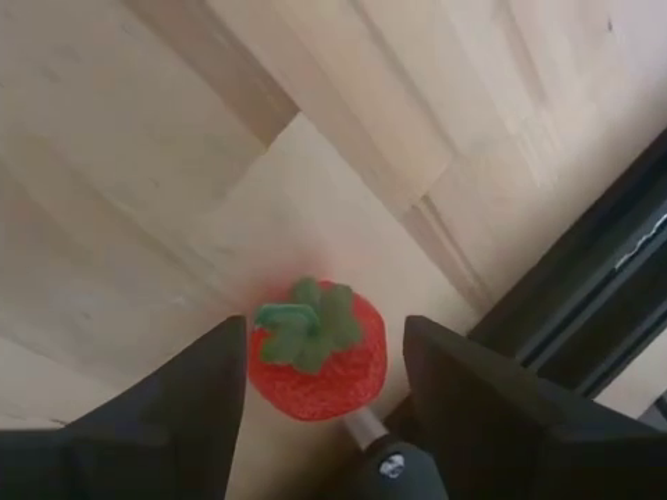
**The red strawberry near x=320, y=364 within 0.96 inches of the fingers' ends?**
Yes.

